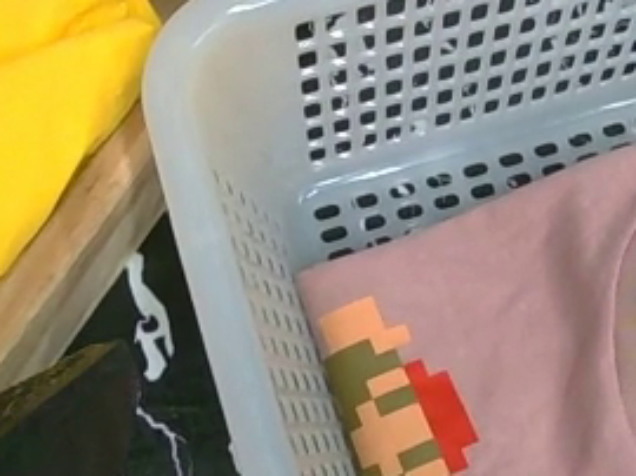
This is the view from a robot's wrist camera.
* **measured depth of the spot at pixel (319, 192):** 36.9 centimeters
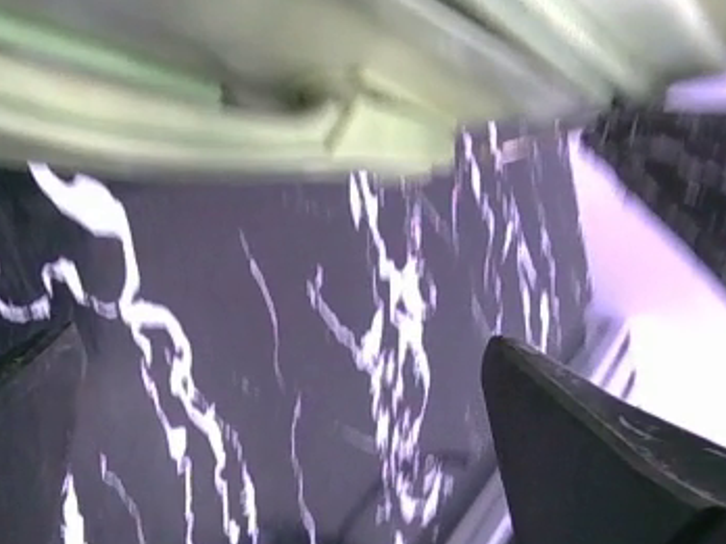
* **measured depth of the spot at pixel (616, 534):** 9.4 centimeters
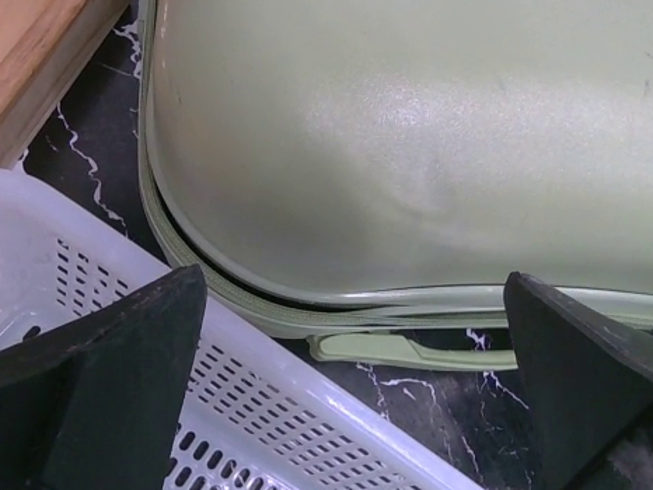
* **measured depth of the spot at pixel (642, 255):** 21.3 centimeters
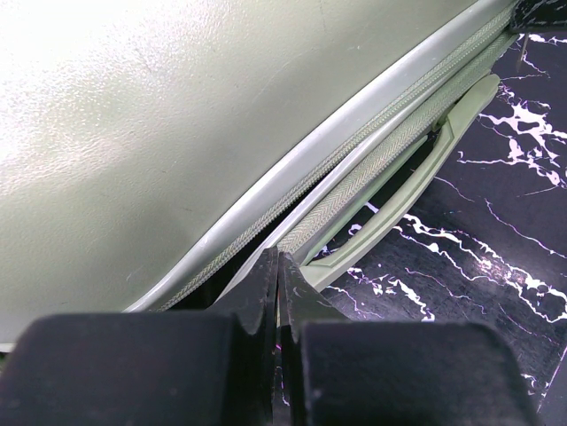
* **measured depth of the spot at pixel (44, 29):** 7.6 centimeters
